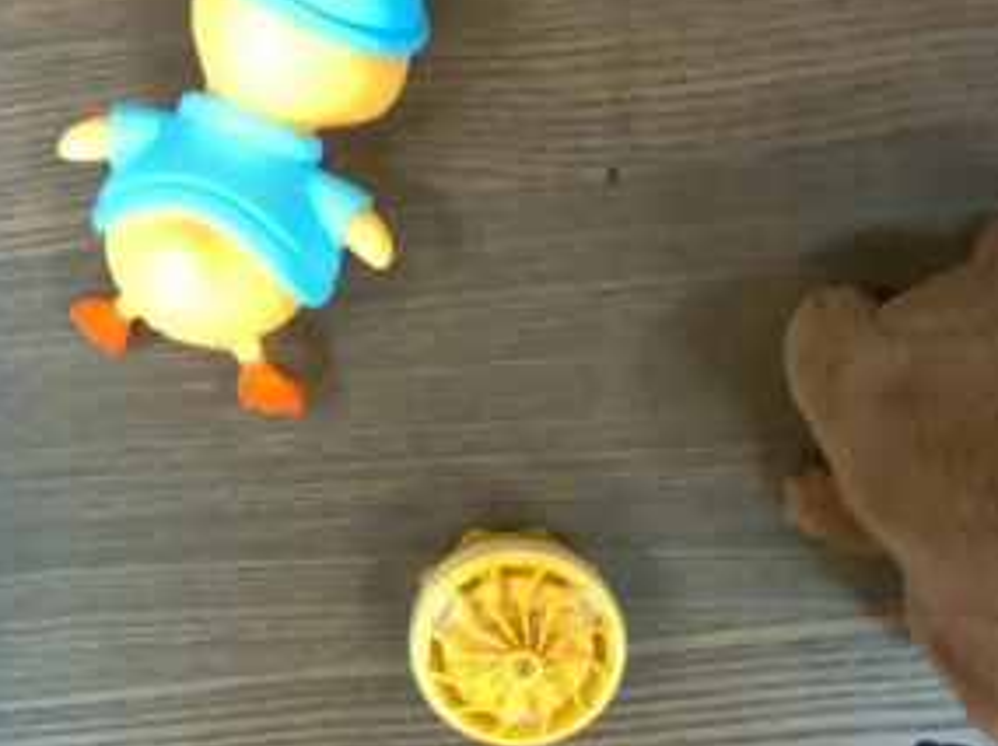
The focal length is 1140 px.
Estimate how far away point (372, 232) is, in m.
0.259
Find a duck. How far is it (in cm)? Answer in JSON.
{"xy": [229, 222], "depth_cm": 24.0}
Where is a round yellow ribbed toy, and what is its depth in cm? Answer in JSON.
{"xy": [516, 621], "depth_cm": 26.9}
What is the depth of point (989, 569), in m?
0.217
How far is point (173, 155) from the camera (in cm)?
24.8
